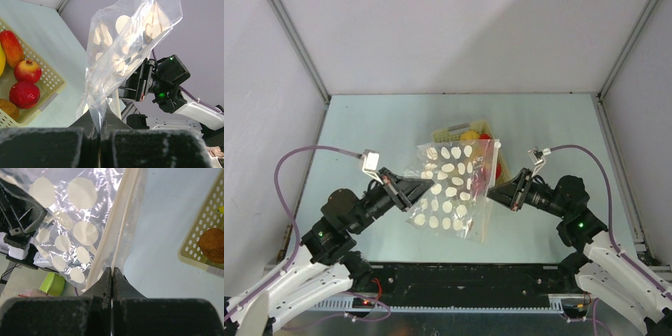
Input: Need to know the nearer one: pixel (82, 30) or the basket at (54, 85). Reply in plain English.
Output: Of pixel (82, 30) and the basket at (54, 85), the one in front from the camera's view is the basket at (54, 85).
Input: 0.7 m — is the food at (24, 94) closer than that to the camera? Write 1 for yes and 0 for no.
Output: 1
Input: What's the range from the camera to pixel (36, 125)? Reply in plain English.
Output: The distance between the lens and pixel (36, 125) is 0.404 m.
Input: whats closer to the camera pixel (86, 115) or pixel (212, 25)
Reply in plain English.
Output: Out of pixel (86, 115) and pixel (212, 25), closest to the camera is pixel (86, 115).
